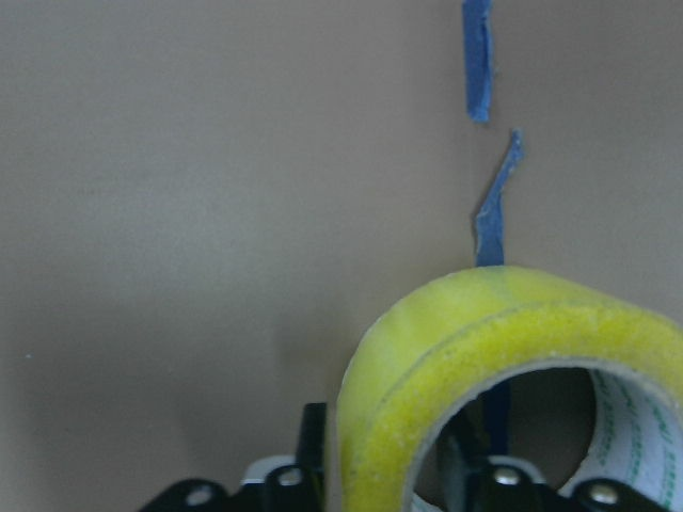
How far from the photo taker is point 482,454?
0.400ft

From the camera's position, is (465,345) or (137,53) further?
(137,53)

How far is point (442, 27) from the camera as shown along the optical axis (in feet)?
0.52

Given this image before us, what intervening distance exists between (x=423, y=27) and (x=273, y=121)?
0.06m

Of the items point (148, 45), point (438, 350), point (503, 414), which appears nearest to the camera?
point (438, 350)

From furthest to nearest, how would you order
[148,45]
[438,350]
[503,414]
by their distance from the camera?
1. [503,414]
2. [148,45]
3. [438,350]

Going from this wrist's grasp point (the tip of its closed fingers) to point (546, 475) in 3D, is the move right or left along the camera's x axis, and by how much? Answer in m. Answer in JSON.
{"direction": "right", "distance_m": 0.062}

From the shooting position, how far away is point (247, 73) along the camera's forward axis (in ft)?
0.51

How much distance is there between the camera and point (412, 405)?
0.12m

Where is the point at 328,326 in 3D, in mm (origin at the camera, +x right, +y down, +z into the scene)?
(-6, 24, 169)

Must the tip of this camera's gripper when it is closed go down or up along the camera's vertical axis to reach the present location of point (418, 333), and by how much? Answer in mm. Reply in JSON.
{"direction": "up", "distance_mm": 37}

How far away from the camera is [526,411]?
178 millimetres

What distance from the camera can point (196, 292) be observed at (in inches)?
6.50

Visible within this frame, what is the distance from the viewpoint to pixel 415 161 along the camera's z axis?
163 mm

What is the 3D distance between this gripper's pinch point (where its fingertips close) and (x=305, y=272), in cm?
5.9

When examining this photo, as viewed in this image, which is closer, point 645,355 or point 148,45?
point 645,355

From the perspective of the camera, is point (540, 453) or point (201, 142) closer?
point (201, 142)

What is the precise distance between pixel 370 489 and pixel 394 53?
0.419ft

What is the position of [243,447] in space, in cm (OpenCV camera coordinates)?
(-3.5, 6.7, 17.4)

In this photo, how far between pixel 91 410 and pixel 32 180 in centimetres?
7.9

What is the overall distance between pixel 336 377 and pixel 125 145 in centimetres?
10.3

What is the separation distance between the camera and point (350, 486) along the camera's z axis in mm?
124

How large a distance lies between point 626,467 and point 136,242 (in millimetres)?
178

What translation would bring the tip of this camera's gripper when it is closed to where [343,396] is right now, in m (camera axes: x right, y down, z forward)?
(-0.013, -0.012, 0.001)

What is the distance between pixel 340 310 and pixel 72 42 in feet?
0.39

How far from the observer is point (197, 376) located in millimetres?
169

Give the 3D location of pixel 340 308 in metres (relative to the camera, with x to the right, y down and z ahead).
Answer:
(-0.001, 0.017, 0.169)
